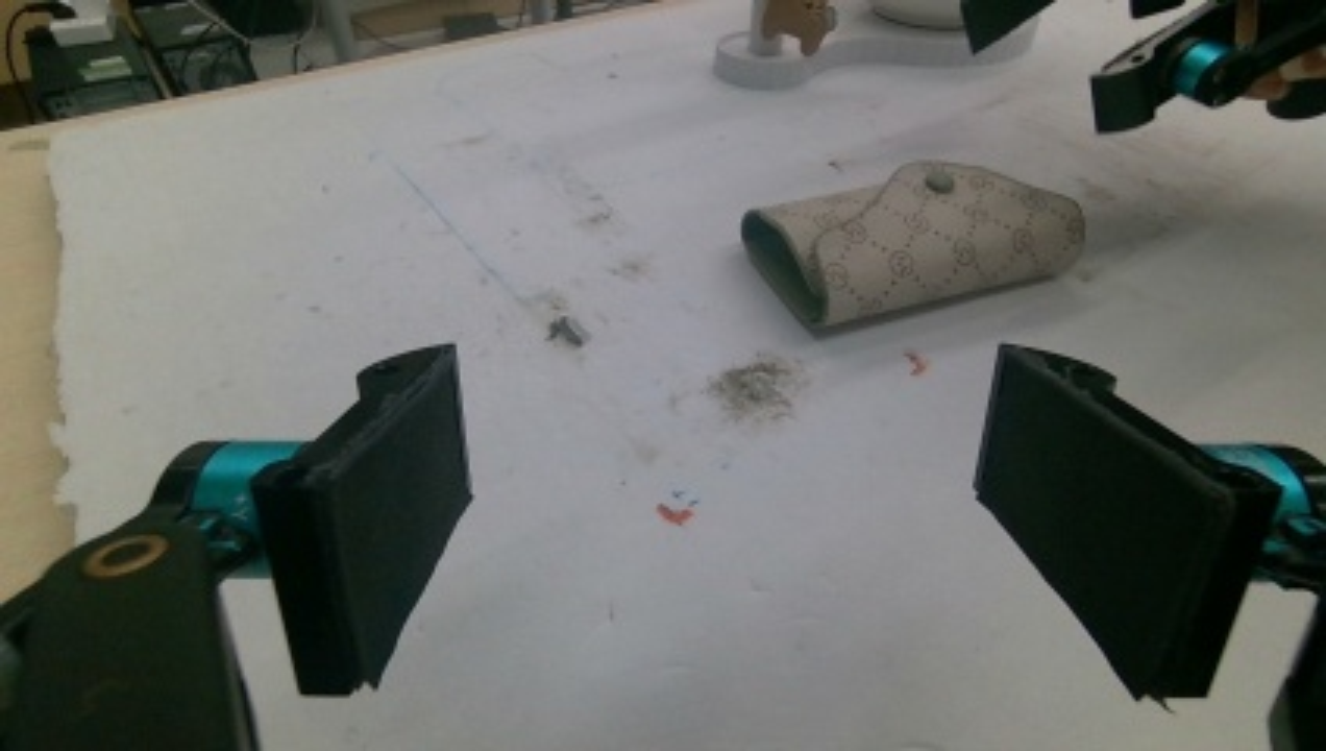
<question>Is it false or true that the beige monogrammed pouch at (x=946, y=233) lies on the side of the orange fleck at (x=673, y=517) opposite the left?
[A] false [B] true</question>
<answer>[B]</answer>
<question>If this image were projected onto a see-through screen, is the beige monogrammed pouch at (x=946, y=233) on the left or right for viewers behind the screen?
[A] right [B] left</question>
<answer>[B]</answer>
